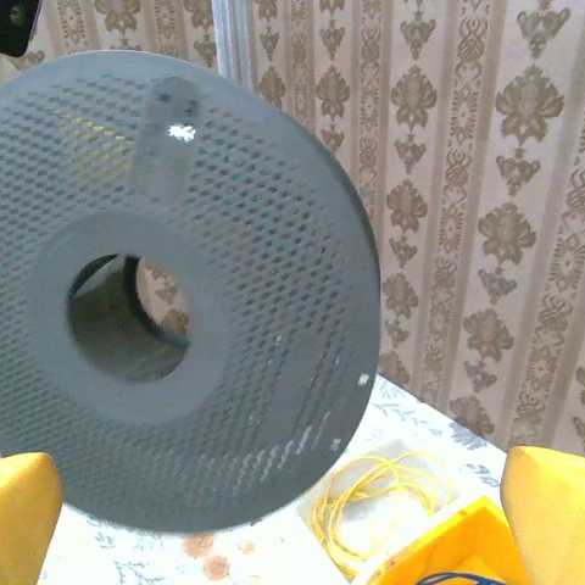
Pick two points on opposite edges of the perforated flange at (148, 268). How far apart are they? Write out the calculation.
Real span: about 19.1 cm
Edges: (148, 54), (148, 528)
Span in pixels = 528 - 54 = 474 px
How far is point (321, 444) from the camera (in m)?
0.182
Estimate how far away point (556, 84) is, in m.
0.443
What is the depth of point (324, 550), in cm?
50.9
